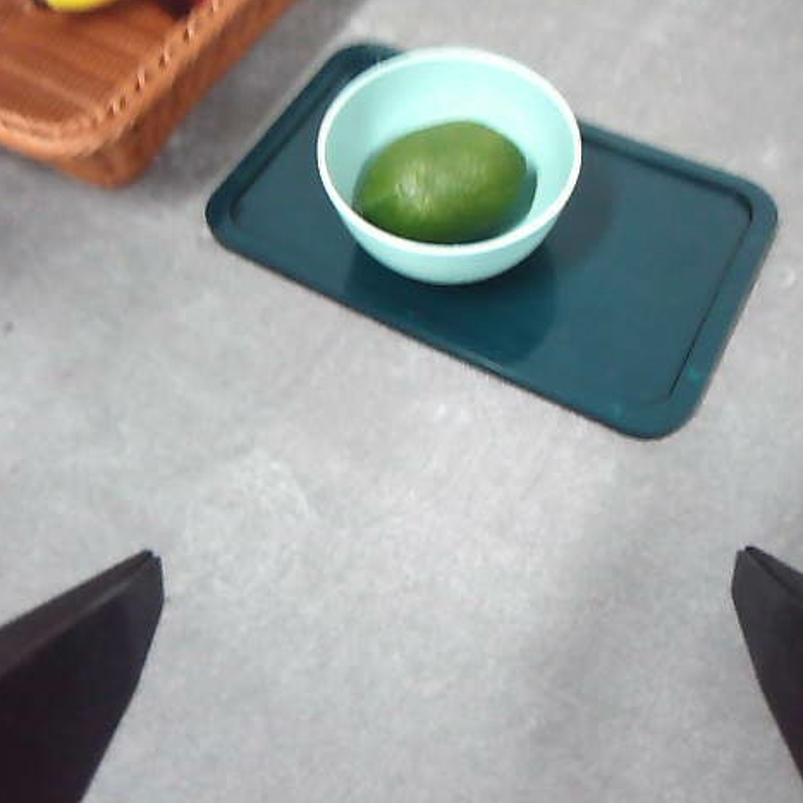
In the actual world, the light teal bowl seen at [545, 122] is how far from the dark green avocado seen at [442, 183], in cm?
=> 6.4 centimetres
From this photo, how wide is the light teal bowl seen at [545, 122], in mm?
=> 119 millimetres
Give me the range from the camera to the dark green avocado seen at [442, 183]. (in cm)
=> 35.1 centimetres
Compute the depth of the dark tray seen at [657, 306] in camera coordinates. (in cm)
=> 38.2 centimetres
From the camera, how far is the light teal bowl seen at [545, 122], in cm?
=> 37.3 centimetres
